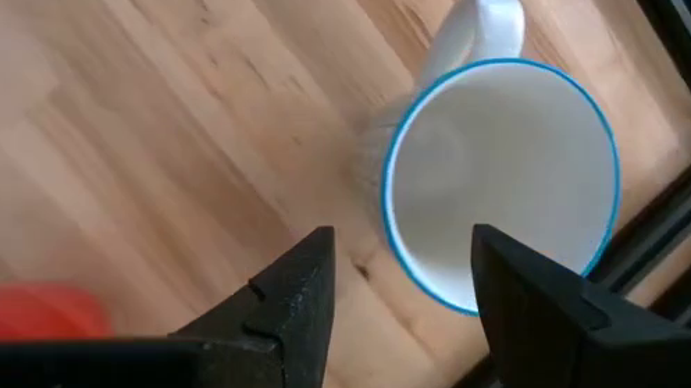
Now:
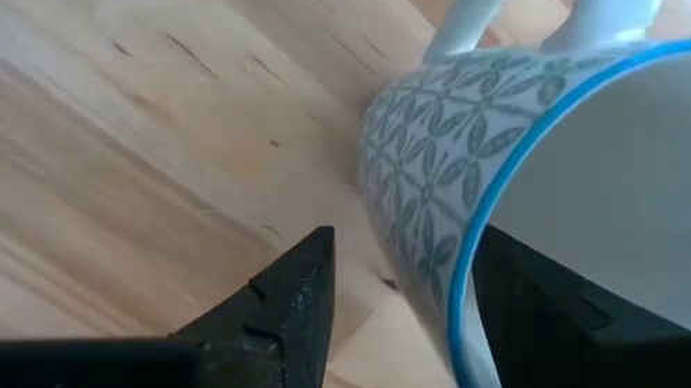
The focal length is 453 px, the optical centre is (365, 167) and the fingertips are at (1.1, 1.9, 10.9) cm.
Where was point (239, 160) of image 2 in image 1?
[270, 147]
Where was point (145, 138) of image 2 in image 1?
[212, 118]
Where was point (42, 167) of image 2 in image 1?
[143, 123]
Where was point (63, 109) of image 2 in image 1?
[168, 89]
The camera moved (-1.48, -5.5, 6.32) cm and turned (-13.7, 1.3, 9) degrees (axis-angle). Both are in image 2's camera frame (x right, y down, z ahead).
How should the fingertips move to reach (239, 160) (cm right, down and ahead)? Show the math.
Same point in image 1: (270, 147)
Lens distortion: small
Corrected for the turn = (270, 147) rotated by (13.7, -1.3, -9) degrees = (245, 52)
Shift in y = 52 − 160 = -108 px
Pixels from centre = 52 − 167 = -115 px
Depth = (focal length × move down − pixels from centre × move ahead) ÷ shift = (453 × (-5.5) − (-115) × 6.32) ÷ (-108) = (-2491.5 − (-726.8)) ÷ (-108) = -1764.7 ÷ (-108) = 16.3 cm
Right of the camera = (x − centre x) × depth ÷ focal length = (239 − 365) × 16.3 ÷ 453 = -4.5 cm
Down from the camera = (y − centre y) × depth ÷ focal length = (160 − 167) × 16.3 ÷ 453 = -0.3 cm
Offset = (right, down, depth) − fingertips = (-4.5, -0.3, 16.3) − (1.1, 1.9, 10.9) = (-5.6, -2.2, 5.4) cm
Would the fingertips close on that exact spot? no
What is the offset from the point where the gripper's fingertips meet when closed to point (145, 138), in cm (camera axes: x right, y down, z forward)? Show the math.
Same point in image 1: (212, 118)
Lens distortion: small
Corrected for the turn = (212, 118) rotated by (13.7, -1.3, -9) degrees = (177, 30)
Shift in y = 30 − 138 = -108 px
Pixels from centre = 30 − 167 = -137 px
Depth = (focal length × move down − pixels from centre × move ahead) ÷ shift = (453 × (-5.5) − (-137) × 6.32) ÷ (-108) = (-2491.5 − (-865.84)) ÷ (-108) = -1625.66 ÷ (-108) = 15.1 cm
Right of the camera = (x − centre x) × depth ÷ focal length = (145 − 365) × 15.1 ÷ 453 = -7.3 cm
Down from the camera = (y − centre y) × depth ÷ focal length = (138 − 167) × 15.1 ÷ 453 = -1.0 cm
Offset = (right, down, depth) − fingertips = (-7.3, -1.0, 15.1) − (1.1, 1.9, 10.9) = (-8.4, -2.9, 4.2) cm
Would the fingertips close on that exact spot? no
